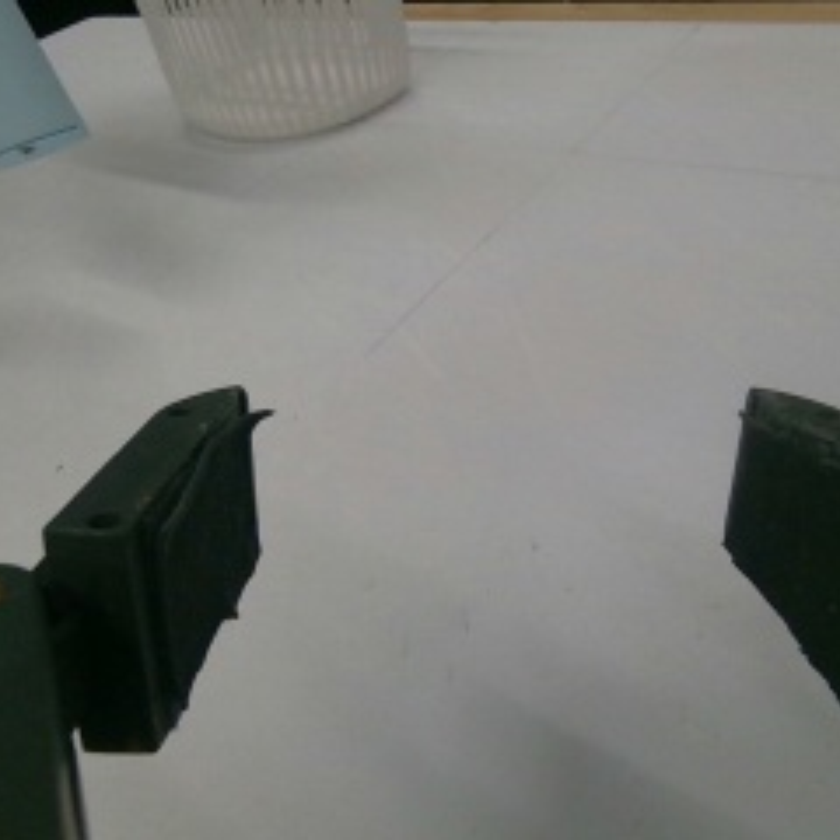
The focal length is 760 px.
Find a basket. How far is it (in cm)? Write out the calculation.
Location: (278, 64)
Edge pixels: (166, 70), (407, 70)
Apparent size = 407 − 166 = 241 px
Actual size ≈ 11.2 cm
Distance from the camera = focal length × actual size ÷ apparent size = 760 × 11.2 ÷ 241 = 35.3 cm
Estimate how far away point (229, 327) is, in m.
0.243
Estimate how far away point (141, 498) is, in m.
0.072
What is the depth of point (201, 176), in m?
0.337
